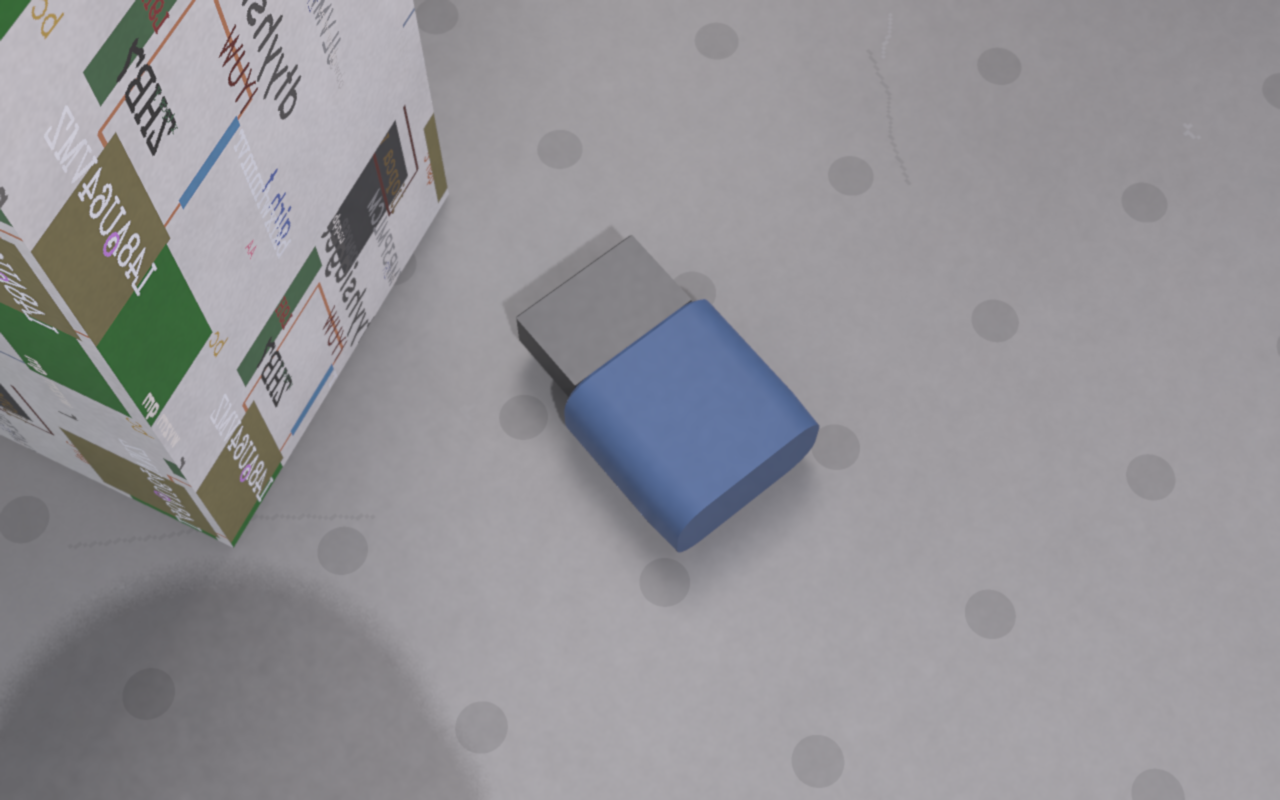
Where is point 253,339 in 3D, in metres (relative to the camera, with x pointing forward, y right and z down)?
(0.213, -0.049, -0.008)

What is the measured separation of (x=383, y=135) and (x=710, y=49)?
0.070m

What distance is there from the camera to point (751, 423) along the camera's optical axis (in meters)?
0.231

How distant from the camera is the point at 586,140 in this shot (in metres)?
0.265

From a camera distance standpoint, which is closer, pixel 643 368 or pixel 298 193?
pixel 298 193

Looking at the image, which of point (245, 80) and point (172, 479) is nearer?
point (245, 80)

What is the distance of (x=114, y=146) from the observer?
161mm

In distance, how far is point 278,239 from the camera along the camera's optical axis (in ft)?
0.679

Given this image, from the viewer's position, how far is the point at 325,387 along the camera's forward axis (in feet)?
0.804

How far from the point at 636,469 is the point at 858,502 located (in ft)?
0.115

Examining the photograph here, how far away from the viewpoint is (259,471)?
0.769 feet

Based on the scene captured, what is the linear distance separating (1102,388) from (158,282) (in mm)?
140

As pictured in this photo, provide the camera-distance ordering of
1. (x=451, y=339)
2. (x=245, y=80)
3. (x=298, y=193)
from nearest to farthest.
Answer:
(x=245, y=80) → (x=298, y=193) → (x=451, y=339)

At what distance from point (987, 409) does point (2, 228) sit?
5.77 inches

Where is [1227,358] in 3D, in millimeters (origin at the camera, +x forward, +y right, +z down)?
(252, 89, -6)

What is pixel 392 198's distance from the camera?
0.781 ft

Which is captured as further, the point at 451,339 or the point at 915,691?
the point at 451,339

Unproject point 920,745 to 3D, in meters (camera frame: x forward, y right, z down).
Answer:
(0.229, 0.038, 0.047)

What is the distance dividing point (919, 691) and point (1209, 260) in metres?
0.084

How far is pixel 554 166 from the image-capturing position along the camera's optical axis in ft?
0.865

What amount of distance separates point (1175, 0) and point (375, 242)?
14.0 cm

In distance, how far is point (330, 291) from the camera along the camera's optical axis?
0.231 m

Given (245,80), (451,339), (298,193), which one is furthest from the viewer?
(451,339)
